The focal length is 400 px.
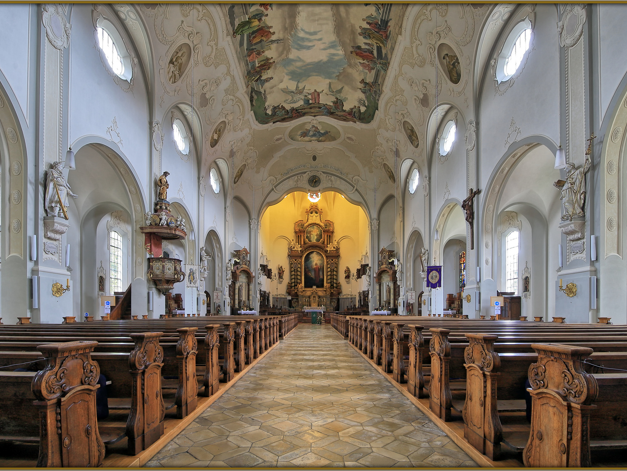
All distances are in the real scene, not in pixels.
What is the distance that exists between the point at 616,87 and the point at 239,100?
1269 centimetres

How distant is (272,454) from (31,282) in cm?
586

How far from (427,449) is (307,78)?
50.8 ft

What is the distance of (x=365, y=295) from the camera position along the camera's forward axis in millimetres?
25151

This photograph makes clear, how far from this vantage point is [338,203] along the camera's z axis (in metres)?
31.5

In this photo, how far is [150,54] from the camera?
11132mm

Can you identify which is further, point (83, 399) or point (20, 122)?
point (20, 122)

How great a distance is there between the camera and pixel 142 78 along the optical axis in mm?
11375

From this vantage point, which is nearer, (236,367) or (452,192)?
(236,367)

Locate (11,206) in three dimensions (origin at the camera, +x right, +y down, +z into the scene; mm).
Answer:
(-5002, -472, 6696)

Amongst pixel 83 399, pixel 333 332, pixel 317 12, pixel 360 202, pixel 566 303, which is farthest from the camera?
pixel 360 202

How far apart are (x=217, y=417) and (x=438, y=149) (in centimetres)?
1347

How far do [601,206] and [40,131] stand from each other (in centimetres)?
949

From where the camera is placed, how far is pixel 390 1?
544 centimetres

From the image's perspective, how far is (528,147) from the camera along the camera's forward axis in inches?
368

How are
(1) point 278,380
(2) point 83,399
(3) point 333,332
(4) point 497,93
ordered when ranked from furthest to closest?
(3) point 333,332 > (4) point 497,93 > (1) point 278,380 > (2) point 83,399

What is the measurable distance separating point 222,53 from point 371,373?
11033 millimetres

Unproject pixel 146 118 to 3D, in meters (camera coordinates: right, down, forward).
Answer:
(-4.87, -3.40, 11.76)

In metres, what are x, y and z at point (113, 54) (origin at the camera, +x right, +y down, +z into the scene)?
(-5.11, -4.61, 10.34)

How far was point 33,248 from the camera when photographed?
22.1ft

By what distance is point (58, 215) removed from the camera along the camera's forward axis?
7234 mm

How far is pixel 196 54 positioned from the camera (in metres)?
12.3

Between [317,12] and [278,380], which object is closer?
[278,380]
